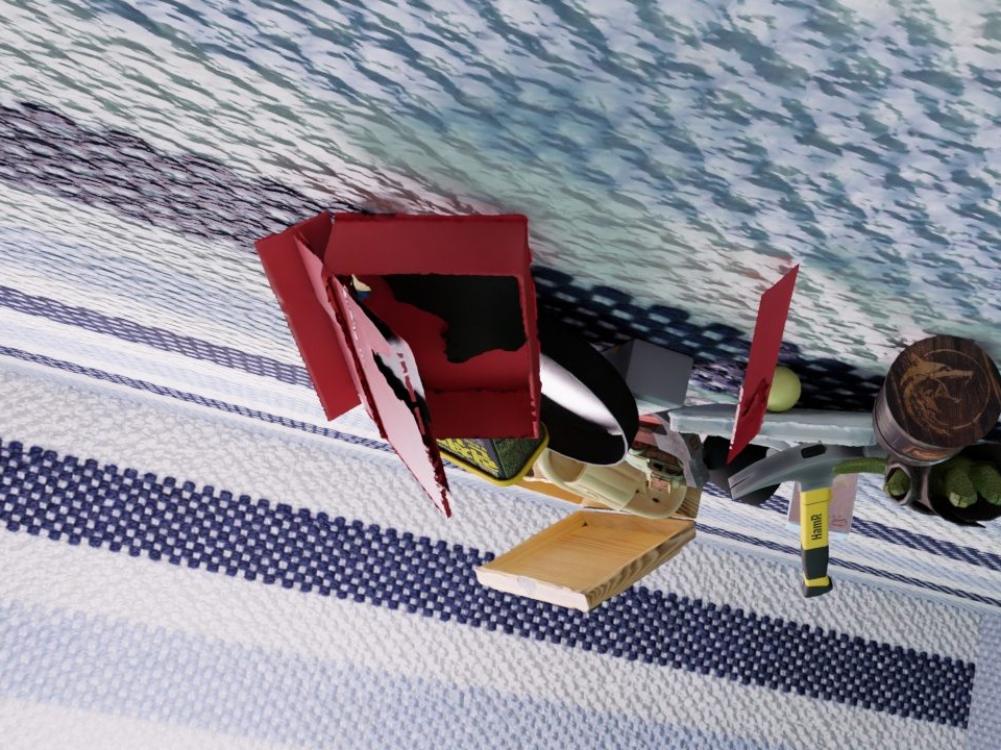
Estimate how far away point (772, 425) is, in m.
0.885
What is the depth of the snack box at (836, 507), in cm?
121.3
